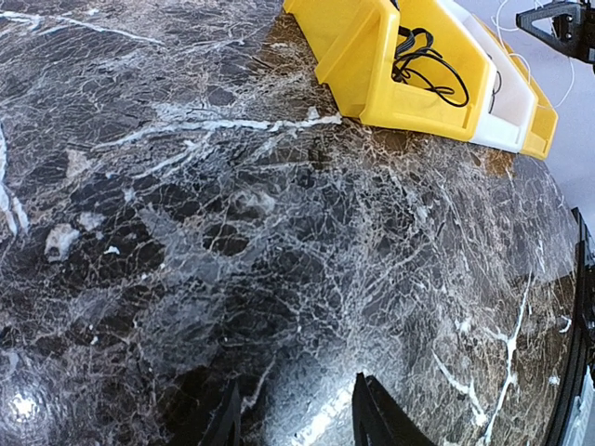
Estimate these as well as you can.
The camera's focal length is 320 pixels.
Question: What 3D move, in the hand's own frame, puts the fingertips on the outer yellow bin near (351, 34)?
(A) right: 0.034 m; up: 0.123 m; forward: 0.134 m
(B) left: 0.034 m; up: 0.123 m; forward: 0.134 m
(C) left: 0.034 m; down: 0.123 m; forward: 0.134 m
(D) right: 0.034 m; down: 0.123 m; forward: 0.134 m
Answer: A

